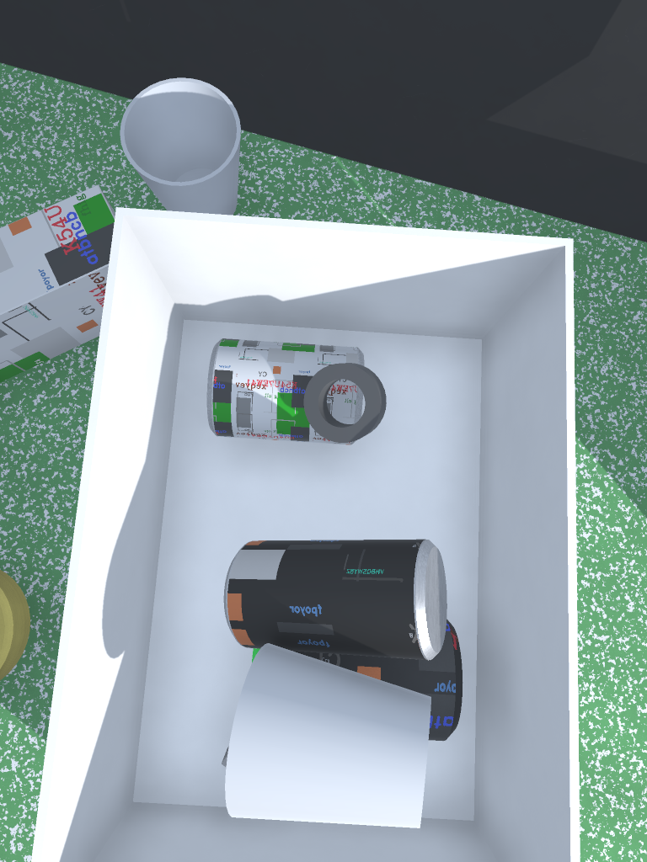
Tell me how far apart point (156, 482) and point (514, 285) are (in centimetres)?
28.9

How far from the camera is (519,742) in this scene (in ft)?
1.19

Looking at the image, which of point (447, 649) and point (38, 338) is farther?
point (38, 338)

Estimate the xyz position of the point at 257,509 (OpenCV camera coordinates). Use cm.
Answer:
(-5.3, 6.3, 47.8)

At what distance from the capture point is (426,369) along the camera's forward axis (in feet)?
1.65

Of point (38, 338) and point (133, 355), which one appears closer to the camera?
point (133, 355)

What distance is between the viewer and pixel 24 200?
0.52m

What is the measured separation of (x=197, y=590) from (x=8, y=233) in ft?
0.95

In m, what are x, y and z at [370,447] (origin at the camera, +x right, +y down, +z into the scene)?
(0.038, 0.013, 0.489)

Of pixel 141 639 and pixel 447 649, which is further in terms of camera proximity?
pixel 141 639

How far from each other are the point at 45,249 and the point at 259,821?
1.394 ft

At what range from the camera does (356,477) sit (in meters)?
0.48

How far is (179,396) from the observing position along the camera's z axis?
49.2 centimetres

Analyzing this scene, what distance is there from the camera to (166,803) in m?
0.44

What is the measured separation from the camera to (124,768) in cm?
41.2

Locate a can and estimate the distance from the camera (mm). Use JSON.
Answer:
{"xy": [339, 597], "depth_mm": 328}

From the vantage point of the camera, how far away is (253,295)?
0.44m

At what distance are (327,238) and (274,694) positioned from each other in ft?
0.82
